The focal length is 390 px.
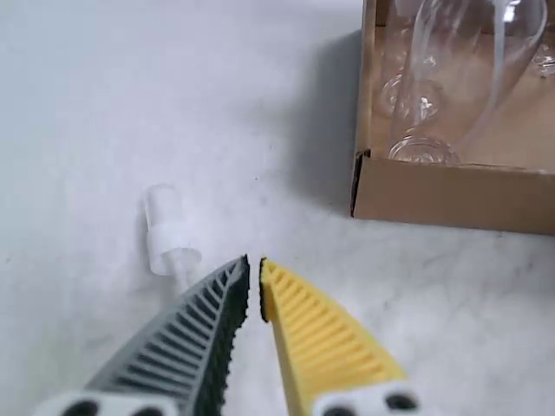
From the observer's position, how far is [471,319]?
0.157m

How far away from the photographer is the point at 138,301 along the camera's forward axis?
0.174m

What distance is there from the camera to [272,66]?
9.61 inches

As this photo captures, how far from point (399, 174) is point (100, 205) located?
148 mm

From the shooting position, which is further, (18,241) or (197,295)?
(18,241)

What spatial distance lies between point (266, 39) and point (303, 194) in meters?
0.124

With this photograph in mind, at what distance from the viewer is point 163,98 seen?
0.238 meters

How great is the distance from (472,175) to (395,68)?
0.348 ft

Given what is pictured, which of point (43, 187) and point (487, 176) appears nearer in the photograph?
point (487, 176)

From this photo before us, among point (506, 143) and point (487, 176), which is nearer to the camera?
point (487, 176)

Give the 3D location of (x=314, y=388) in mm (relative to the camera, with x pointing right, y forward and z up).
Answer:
(8, 82, -38)

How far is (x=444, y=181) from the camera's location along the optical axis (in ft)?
0.490

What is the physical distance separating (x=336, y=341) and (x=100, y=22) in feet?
0.954

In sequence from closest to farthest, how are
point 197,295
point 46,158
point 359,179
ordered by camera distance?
point 197,295 < point 359,179 < point 46,158

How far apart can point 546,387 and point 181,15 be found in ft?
0.979

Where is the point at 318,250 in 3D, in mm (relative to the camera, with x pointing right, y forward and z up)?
(18, 178, -19)

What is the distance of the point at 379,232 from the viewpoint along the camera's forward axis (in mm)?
180

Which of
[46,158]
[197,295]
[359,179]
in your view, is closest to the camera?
[197,295]

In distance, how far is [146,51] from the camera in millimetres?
263

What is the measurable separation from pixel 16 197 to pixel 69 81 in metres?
0.088

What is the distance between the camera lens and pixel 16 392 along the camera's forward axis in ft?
0.520

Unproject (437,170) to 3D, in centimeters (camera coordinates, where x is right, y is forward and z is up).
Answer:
(5.9, 14.5, 1.5)

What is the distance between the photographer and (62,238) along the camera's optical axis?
19.3 cm
